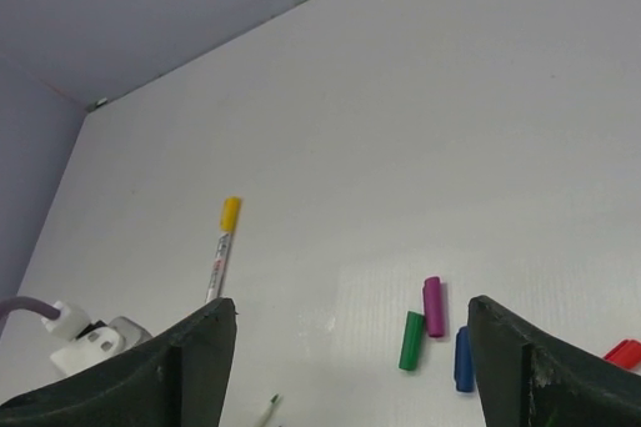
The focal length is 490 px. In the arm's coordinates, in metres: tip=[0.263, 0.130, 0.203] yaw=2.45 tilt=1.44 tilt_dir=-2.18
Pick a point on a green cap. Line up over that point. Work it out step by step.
Green cap: pixel (414, 328)
Where the gripper would land: (526, 416)
Offset right in the image ≈ -0.062 m
Offset up in the image ≈ 0.064 m
Image right, in the arm's axes = (cos(yaw), sin(yaw)) = (cos(2.45), sin(2.45)) = (-0.770, 0.638)
Image up, in the arm's axes = (-sin(yaw), cos(yaw)) = (-0.638, -0.770)
Move = offset right × image right + offset up × image up = -0.062 × (-0.770, 0.638) + 0.064 × (-0.638, -0.770) = (0.007, -0.089) m
Target = tip + move = (0.263, 0.130) + (0.007, -0.089) = (0.270, 0.041) m
Distance to move = √(0.007² + (-0.089)²) = 0.089 m
Lined up before moving (within 0.02 m)? 0.089 ≥ 0.02, so no
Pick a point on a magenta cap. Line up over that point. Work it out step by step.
Magenta cap: pixel (434, 295)
Where the gripper would land: (526, 416)
Offset right in the image ≈ -0.045 m
Offset up in the image ≈ 0.085 m
Image right, in the arm's axes = (cos(yaw), sin(yaw)) = (cos(2.45), sin(2.45)) = (-0.770, 0.638)
Image up, in the arm's axes = (-sin(yaw), cos(yaw)) = (-0.638, -0.770)
Move = offset right × image right + offset up × image up = -0.045 × (-0.770, 0.638) + 0.085 × (-0.638, -0.770) = (-0.020, -0.094) m
Target = tip + move = (0.263, 0.130) + (-0.020, -0.094) = (0.243, 0.036) m
Distance to move = √((-0.020)² + (-0.094)²) = 0.096 m
Lined up before moving (within 0.02 m)? 0.096 ≥ 0.02, so no
